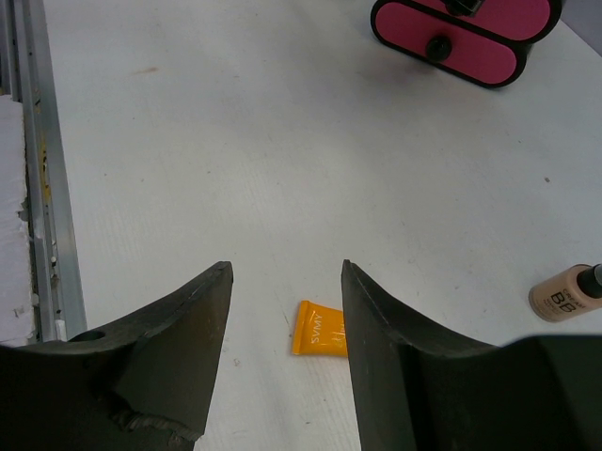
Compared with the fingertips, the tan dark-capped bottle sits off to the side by 22.1 cm right.
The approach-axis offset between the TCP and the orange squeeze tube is 4.7 cm.
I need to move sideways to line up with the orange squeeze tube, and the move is 2.2 cm right.
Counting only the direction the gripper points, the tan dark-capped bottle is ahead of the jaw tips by 6.4 cm.
